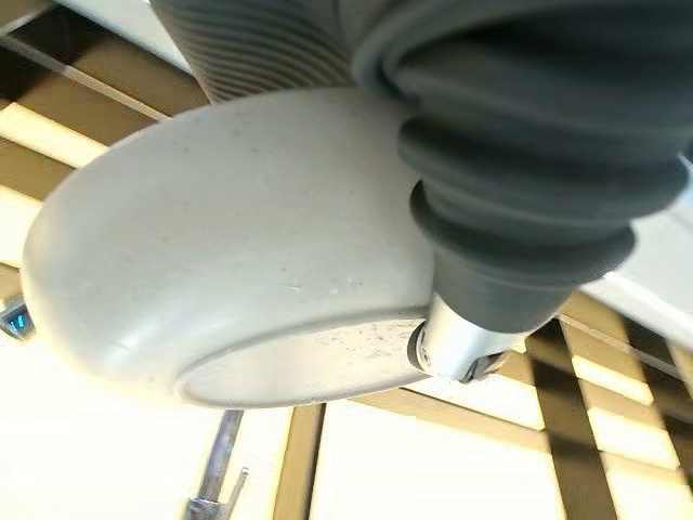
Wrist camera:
Is point (510, 340) nearer to the point the photo was taken from than point (495, 247)? Write 1 for yes and 0 for no.
0
what depth is point (104, 220) at
0.08 meters.
Tell me how far into the scene point (351, 183) sits, measured from the camera.
0.08 meters.
Let me know the depth of point (538, 216).
0.06 meters.
point (136, 251) further than 0.1 meters from cam
Write 1 for yes and 0 for no.
0
Please tell me the depth of point (414, 108) as seen from the camera.
0.08 meters.
